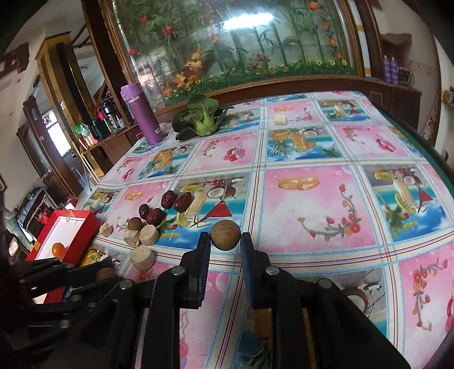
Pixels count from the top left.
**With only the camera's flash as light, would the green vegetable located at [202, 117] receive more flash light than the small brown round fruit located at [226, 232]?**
No.

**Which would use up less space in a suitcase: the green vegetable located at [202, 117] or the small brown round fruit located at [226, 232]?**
The small brown round fruit.

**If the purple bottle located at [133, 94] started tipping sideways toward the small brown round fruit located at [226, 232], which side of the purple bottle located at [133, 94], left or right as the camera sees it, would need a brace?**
Right.

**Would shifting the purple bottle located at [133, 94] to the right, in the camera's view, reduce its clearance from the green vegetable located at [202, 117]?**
Yes.

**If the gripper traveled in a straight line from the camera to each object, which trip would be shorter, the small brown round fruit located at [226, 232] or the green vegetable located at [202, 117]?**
The small brown round fruit.

